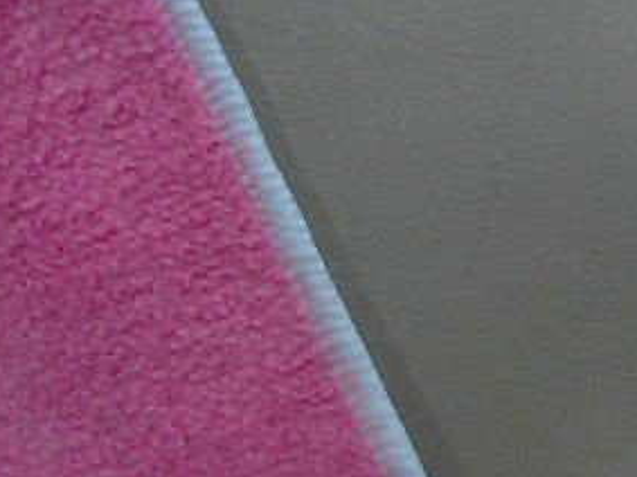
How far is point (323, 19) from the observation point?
174 millimetres

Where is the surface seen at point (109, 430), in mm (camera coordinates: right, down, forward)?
(-33, 31, 169)

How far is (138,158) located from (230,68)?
0.021 m

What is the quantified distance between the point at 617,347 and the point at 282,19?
0.252 ft

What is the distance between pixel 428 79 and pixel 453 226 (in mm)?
24

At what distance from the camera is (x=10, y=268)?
17.3cm

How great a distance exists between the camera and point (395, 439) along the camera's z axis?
6.43 inches

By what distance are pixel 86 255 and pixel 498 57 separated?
74 mm

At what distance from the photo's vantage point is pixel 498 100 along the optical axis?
169 millimetres

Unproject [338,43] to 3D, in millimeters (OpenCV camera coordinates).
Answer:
(3, -32, 173)

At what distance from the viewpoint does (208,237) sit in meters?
0.170

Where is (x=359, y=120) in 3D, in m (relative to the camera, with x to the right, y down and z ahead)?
(0.007, -0.019, 0.171)

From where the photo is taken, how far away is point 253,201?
0.169m

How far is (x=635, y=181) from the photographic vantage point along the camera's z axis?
0.165 metres

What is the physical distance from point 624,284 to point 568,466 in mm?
31

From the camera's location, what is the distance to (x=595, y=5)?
168 mm

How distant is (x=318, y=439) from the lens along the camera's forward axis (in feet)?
0.541

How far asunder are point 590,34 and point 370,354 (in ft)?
0.208
